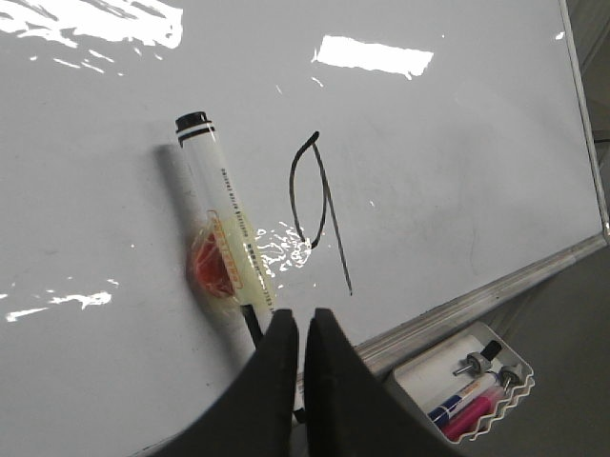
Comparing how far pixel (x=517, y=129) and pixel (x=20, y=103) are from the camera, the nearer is pixel (x=20, y=103).
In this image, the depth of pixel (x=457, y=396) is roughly 50.0cm.
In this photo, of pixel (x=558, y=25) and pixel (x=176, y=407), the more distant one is pixel (x=558, y=25).
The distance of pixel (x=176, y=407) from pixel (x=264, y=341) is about 12.5cm.
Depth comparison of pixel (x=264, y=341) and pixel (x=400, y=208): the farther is pixel (x=400, y=208).
